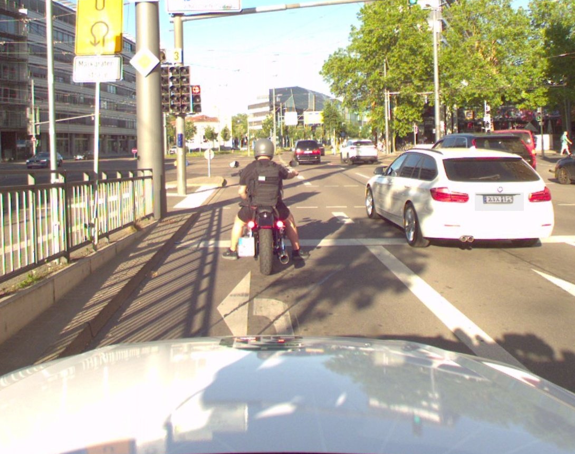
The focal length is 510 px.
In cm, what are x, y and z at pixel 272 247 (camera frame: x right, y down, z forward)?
(-19, 21, 601)

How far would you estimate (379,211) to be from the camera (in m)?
9.92

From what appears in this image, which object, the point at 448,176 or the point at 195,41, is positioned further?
the point at 195,41

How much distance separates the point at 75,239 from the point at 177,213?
4.78m

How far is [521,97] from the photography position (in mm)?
59753

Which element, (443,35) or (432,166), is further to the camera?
(443,35)

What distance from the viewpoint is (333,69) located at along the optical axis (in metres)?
63.9

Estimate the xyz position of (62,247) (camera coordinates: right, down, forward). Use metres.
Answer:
(-2.33, 0.20, 5.22)

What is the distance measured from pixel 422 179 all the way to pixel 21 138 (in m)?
77.4

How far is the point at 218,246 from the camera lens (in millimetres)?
7730

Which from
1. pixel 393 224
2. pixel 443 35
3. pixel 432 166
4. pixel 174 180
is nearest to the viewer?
pixel 432 166

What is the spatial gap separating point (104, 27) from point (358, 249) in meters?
4.59

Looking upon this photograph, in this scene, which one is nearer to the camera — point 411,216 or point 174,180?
point 411,216

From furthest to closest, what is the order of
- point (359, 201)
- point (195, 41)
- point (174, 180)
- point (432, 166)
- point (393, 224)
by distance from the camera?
point (174, 180) → point (195, 41) → point (359, 201) → point (393, 224) → point (432, 166)

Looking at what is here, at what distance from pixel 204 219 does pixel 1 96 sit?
231 ft

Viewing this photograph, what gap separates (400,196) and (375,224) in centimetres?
151

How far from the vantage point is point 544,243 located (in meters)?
7.35

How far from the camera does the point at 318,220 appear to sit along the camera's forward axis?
33.4 feet

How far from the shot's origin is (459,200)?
6.99 m

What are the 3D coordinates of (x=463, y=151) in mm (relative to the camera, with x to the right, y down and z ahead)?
(2391, -1040, 7099)

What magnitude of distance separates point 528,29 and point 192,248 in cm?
6364

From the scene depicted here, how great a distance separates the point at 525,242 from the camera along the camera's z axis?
7560mm

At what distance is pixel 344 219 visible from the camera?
10.3 m
